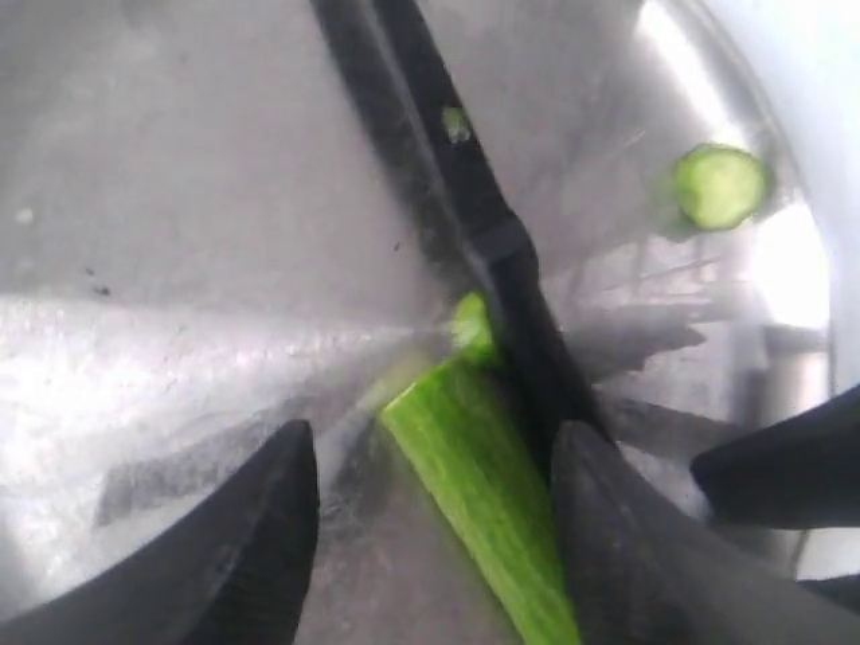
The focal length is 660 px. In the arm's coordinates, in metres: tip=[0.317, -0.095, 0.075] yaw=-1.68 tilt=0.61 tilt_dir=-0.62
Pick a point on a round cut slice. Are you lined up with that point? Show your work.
Round cut slice: at (719, 186)
Where the gripper would land if it went straight down: (369, 450)
Gap right in the picture ≈ 0.112 m
Gap up in the picture ≈ 0.081 m
Picture right, in the arm's axes = (cos(yaw), sin(yaw)) = (cos(-1.68), sin(-1.68)) = (-0.109, -0.994)
Picture up, in the arm's axes = (-sin(yaw), cos(yaw)) = (0.994, -0.109)
Move = gap right × picture right + gap up × picture up = 0.112 × (-0.109, -0.994) + 0.081 × (0.994, -0.109) = (0.068, -0.120) m
New position = tip + move = (0.317, -0.095) + (0.068, -0.120) = (0.385, -0.215) m
Length of the move = √(0.068² + (-0.120)²) = 0.138 m
Lined up (within 0.02 m)? 0.138 ≥ 0.02, so no
